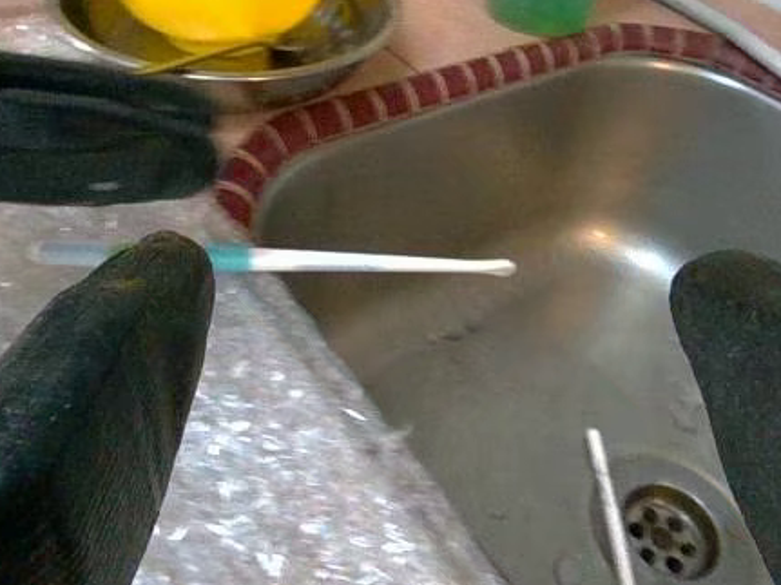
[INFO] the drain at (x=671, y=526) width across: 5 cm.
